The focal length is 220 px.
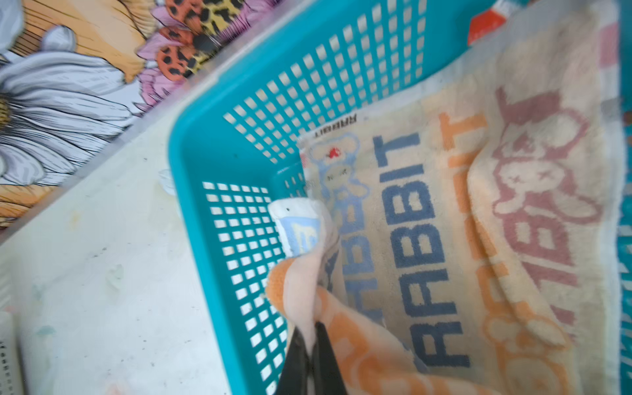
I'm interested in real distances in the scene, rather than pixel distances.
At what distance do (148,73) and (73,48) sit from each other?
7.2 cm

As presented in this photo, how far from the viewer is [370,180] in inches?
8.48

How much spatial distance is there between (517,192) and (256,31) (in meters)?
0.343

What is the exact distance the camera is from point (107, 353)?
0.324 metres

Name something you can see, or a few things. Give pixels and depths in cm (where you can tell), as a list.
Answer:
- orange towel (369,345)
- teal basket (204,164): 18.3 cm

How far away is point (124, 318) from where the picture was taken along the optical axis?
319 millimetres

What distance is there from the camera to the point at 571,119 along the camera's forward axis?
116mm

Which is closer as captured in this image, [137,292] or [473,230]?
[473,230]

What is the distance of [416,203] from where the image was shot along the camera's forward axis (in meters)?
0.200

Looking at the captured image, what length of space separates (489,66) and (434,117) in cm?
5.1

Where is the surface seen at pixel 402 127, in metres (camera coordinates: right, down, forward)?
(0.088, -0.072, 0.210)

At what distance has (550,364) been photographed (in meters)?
0.155

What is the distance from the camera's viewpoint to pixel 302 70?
0.543 ft

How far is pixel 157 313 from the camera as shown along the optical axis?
0.985ft

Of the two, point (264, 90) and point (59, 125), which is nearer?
point (264, 90)

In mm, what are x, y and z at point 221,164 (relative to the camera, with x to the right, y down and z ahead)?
(-79, -37, 197)

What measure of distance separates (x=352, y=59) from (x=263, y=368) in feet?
0.725

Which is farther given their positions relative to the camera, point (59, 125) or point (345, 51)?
point (59, 125)
